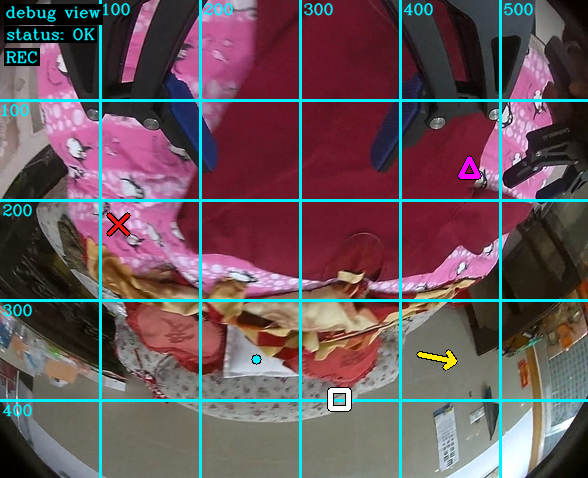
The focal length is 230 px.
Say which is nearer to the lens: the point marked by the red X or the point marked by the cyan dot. The point marked by the red X.
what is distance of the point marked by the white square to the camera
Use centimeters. 76.1cm.
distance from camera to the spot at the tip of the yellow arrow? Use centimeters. 111.6cm.
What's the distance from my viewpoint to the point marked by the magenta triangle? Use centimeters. 26.9cm.
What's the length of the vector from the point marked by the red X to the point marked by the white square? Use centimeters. 100.6cm.
